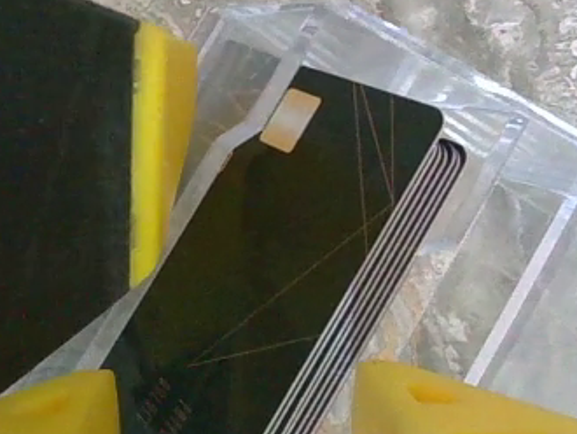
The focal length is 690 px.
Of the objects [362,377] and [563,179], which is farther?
[563,179]

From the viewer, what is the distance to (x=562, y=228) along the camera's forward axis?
0.159 m

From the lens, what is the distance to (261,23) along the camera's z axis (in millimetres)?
146

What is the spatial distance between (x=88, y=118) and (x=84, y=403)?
3.3cm

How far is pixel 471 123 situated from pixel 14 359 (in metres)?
0.111

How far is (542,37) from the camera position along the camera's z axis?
156mm

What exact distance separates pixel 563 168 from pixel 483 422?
97mm

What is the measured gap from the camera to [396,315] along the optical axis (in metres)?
0.154

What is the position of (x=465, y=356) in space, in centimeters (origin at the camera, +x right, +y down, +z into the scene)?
(3.8, 3.0, 15.7)

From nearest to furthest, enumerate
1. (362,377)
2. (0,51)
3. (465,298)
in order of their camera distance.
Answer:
(0,51)
(362,377)
(465,298)

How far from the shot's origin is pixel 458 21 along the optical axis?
153 millimetres

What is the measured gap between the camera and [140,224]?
88mm

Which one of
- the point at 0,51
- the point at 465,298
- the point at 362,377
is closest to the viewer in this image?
the point at 0,51

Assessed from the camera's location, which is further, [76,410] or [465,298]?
[465,298]

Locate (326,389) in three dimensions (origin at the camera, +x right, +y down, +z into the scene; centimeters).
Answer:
(0.5, 2.4, 10.2)

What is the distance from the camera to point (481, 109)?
155 millimetres

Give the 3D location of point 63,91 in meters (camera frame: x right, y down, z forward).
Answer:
(-0.025, -0.014, 0.072)

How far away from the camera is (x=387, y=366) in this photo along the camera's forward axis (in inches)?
3.61

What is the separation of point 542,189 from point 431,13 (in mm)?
47

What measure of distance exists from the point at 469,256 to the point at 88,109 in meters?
0.104

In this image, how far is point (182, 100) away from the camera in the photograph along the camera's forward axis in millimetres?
97

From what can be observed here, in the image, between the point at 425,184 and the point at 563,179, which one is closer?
the point at 425,184

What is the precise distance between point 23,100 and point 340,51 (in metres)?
0.093
